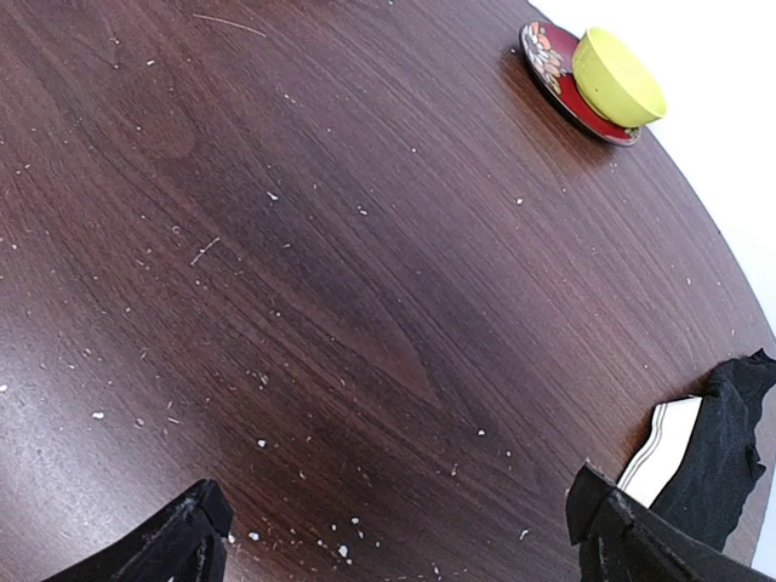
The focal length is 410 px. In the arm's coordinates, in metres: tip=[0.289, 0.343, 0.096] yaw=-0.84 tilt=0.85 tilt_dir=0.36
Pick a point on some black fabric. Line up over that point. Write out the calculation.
Black fabric: at (701, 502)
Spot straight below the gripper: (328, 478)
Offset right in the image ≈ 0.307 m
Offset up in the image ≈ -0.068 m
Image right, in the arm's axes = (cos(yaw), sin(yaw)) = (cos(-0.84), sin(-0.84)) = (0.667, -0.745)
Image up, in the arm's axes = (-sin(yaw), cos(yaw)) = (0.745, 0.667)
Move = offset right × image right + offset up × image up = 0.307 × (0.667, -0.745) + (-0.068) × (0.745, 0.667) = (0.154, -0.274) m
Goal = tip + move = (0.289, 0.343) + (0.154, -0.274) = (0.443, 0.069) m
Length of the move = √(0.154² + (-0.274)²) = 0.314 m
Already lined up (within 0.02 m)? 0.314 ≥ 0.02, so no
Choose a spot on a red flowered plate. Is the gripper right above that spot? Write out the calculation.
Red flowered plate: at (548, 45)
Spot straight below the gripper: (328, 478)
Offset right in the image ≈ 0.199 m
Offset up in the image ≈ 0.370 m
Image right, in the arm's axes = (cos(yaw), sin(yaw)) = (cos(-0.84), sin(-0.84)) = (0.667, -0.745)
Image up, in the arm's axes = (-sin(yaw), cos(yaw)) = (0.745, 0.667)
Move = offset right × image right + offset up × image up = 0.199 × (0.667, -0.745) + 0.370 × (0.745, 0.667) = (0.408, 0.099) m
Goal = tip + move = (0.289, 0.343) + (0.408, 0.099) = (0.697, 0.442) m
Length of the move = √(0.408² + 0.099²) = 0.420 m
Lined up (within 0.02 m)? 0.420 ≥ 0.02, so no
